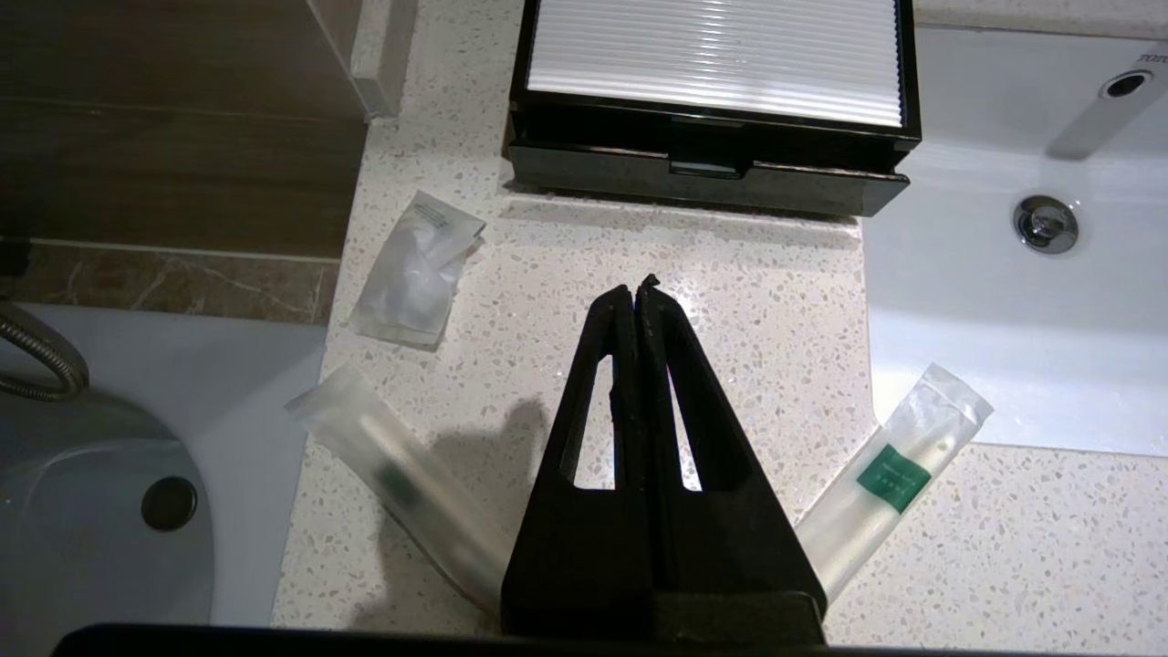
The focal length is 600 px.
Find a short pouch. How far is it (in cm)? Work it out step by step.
Position in the image: (415, 270)
Edges: (390, 340), (450, 205)
Size in the image = √((450 - 390)² + (340 - 205)²) = 148 px
Physical size ≈ 8.2 cm
Depth = focal length · physical size / size in the image = 600 · 8.2 / 148 = 33.2 cm
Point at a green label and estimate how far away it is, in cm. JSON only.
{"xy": [890, 484], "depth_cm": 31.0}
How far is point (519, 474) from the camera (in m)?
0.32
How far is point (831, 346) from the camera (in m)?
0.34
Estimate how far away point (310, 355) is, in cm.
56.6
